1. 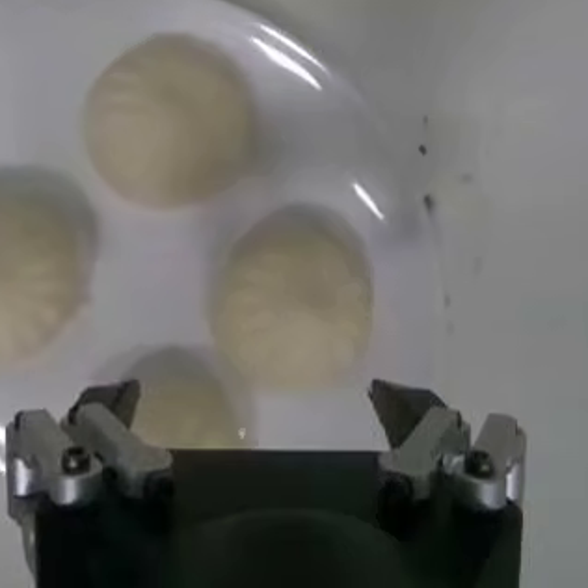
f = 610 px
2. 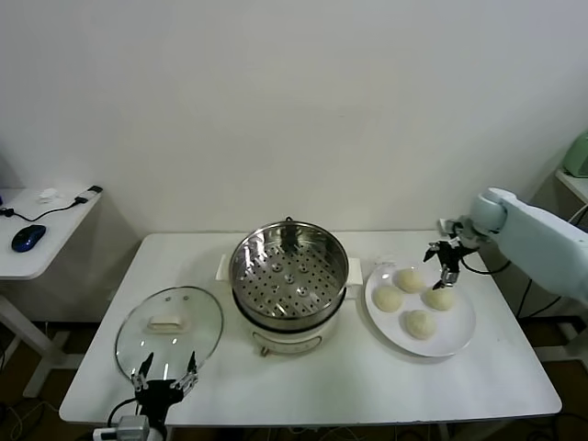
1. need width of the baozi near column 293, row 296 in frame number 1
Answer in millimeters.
82 millimeters
